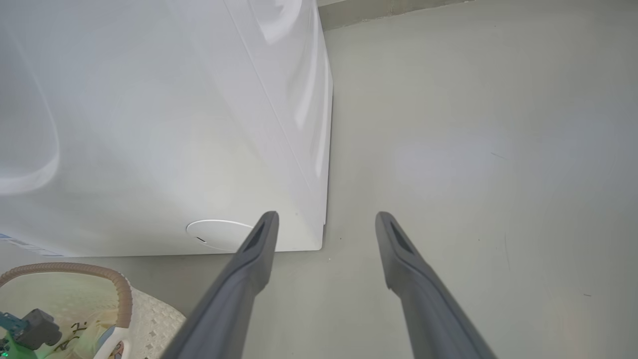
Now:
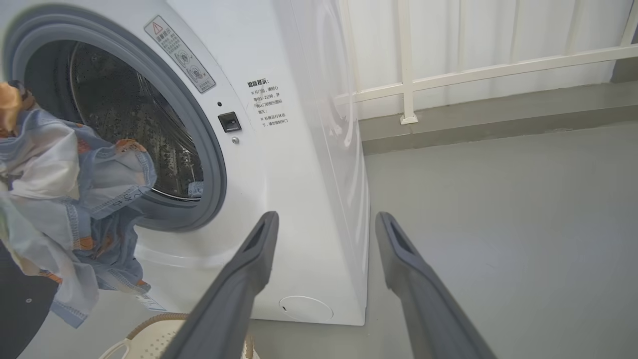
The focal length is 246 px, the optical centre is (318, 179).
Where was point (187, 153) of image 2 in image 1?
out of view
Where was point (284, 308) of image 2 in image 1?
[200, 239]
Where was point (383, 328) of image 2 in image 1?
[348, 249]
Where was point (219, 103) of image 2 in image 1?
out of view
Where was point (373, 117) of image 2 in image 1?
out of view
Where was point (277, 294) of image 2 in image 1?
[181, 220]
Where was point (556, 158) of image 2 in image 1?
[577, 15]
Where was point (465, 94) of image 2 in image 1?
out of view
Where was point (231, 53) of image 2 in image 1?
out of view
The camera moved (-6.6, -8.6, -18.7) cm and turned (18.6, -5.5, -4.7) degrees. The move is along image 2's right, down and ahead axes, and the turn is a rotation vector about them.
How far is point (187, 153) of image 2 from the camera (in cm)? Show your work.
Match in image 1: out of view, so can't triangulate
Estimated depth ≈ 48.7 cm
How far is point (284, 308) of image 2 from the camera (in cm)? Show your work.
Match in image 1: (200, 239)
Lens distortion: small
Without the rotation = (200, 239) rotated by (-18.6, 5.5, 4.7) degrees = (206, 319)
Shift in x = 206 − 284 = -78 px
Pixels from centre = 206 − 318 = -112 px
Depth = (focal length × move right − pixels from centre × move ahead) ÷ shift = (246 × (-6.6) − (-112) × (-18.7)) ÷ (-78) = (-1623.6 − 2094.4) ÷ (-78) = -3718 ÷ (-78) = 47.7 cm
